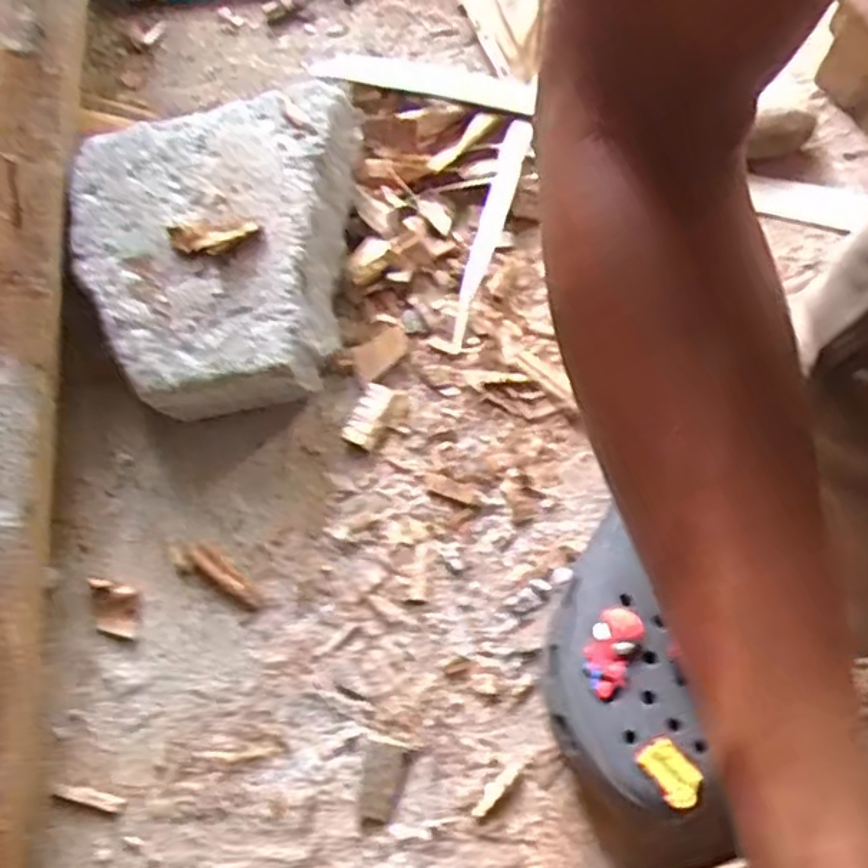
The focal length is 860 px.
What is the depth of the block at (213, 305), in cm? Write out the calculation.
Endpoints: (220, 105), (217, 417)
Physical span ≈ 20.8 cm
Apparent span = sqrt((220 - 217)^2 + (417 - 105)^2) = 312 px
Depth = focal length * physical span / apparent span = 860 * 20.8 / 312 = 57.3 cm
